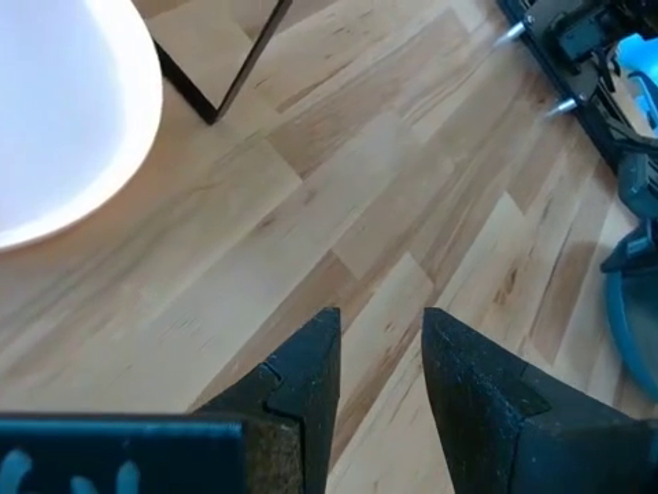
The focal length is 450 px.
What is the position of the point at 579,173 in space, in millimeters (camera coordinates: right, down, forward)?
(292, -86, 504)

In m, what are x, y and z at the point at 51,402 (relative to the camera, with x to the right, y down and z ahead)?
(-0.122, 0.069, 0.198)

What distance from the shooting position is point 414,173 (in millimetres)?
358

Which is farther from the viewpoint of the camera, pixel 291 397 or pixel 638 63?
pixel 638 63

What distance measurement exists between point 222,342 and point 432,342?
0.568ft

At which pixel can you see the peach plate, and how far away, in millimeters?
[17, 124], 220 millimeters

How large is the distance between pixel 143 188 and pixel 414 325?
198 mm

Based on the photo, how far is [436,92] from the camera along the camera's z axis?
402 millimetres

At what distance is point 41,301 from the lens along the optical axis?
20.7 cm

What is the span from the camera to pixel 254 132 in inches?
11.40

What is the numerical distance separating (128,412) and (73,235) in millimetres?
89

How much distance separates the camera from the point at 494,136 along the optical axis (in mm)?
432

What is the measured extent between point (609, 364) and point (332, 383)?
459mm

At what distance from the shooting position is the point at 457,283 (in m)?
0.351

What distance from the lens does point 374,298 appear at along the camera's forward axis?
30.4 centimetres

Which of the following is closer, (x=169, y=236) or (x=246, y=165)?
(x=169, y=236)

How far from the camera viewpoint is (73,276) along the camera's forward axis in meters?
0.216

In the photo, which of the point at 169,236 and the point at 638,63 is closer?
the point at 169,236
